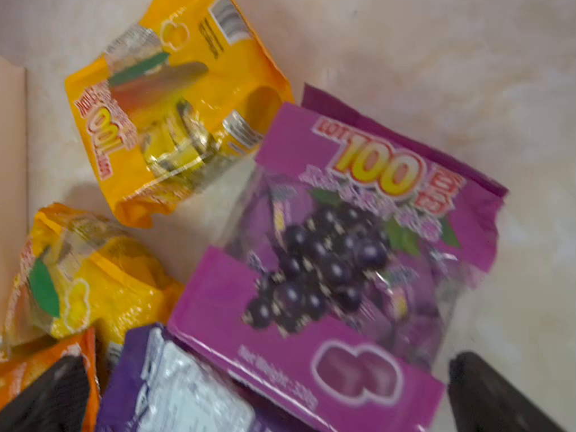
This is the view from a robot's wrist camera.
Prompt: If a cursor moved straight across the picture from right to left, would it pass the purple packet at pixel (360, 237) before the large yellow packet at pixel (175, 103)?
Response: yes

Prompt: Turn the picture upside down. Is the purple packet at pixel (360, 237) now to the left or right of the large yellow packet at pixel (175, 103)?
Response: left

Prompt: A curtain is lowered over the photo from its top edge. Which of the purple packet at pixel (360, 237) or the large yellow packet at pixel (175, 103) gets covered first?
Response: the large yellow packet

